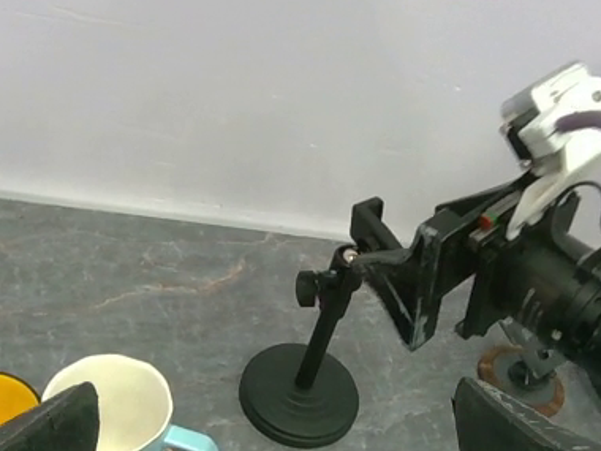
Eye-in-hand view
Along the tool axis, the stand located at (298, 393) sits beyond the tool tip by 9 inches.
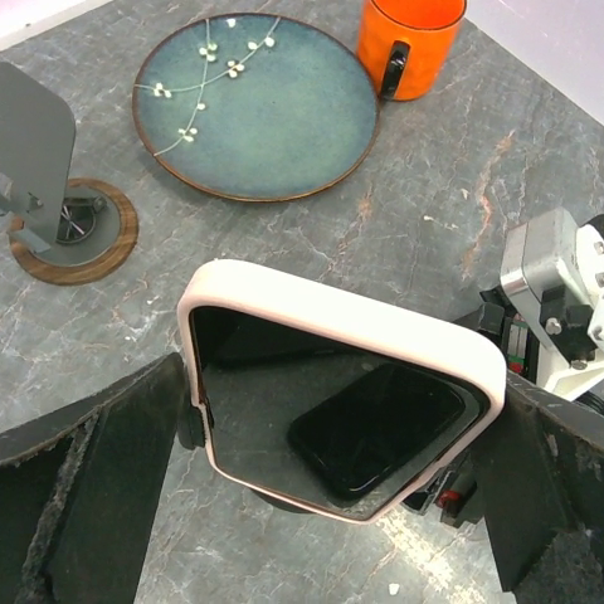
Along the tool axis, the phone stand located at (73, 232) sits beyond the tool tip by 8 inches.
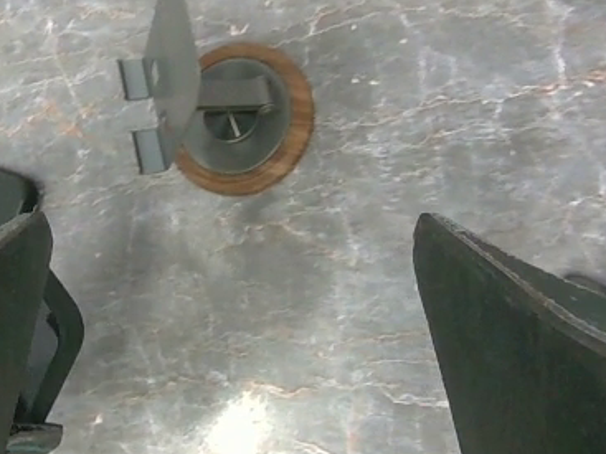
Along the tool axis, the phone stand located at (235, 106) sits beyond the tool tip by 7 inches.
